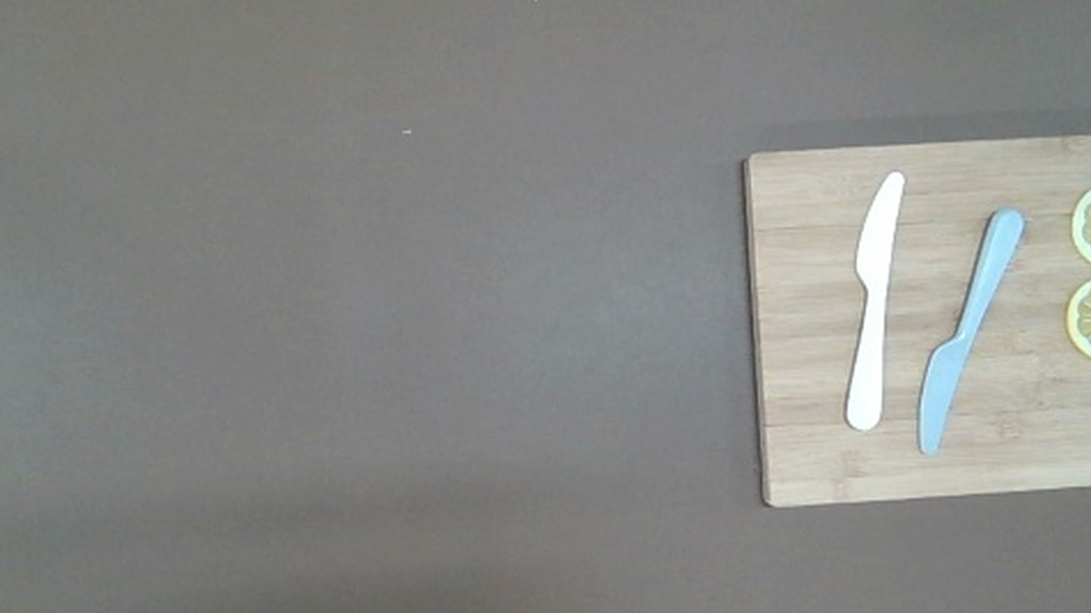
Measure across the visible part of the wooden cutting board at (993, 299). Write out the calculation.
Real size ≈ 23.4 cm
Edge pixels: (985, 143), (1004, 489)
Size in the image = √((1004 − 985)² + (489 − 143)²) = 347 px
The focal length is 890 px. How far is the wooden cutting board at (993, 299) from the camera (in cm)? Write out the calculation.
Distance from the camera = focal length × real size / size in the image = 890 × 23.4 / 347 = 60.0 cm
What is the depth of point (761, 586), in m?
0.606
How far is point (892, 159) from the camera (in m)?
0.595
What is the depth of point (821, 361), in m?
0.594
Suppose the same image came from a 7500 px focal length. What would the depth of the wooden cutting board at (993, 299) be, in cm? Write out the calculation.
Distance from the camera = focal length × real size / size in the image = 7500 × 23.4 / 347 = 505.8 cm
